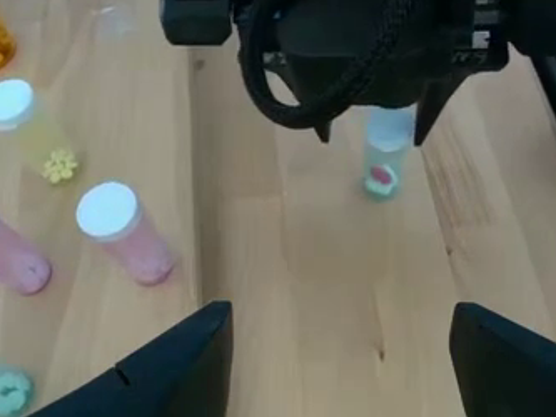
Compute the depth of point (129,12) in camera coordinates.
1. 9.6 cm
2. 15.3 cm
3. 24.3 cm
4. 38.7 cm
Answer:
4
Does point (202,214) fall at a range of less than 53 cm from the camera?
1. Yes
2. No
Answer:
1
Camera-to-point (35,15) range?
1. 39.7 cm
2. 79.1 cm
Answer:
1
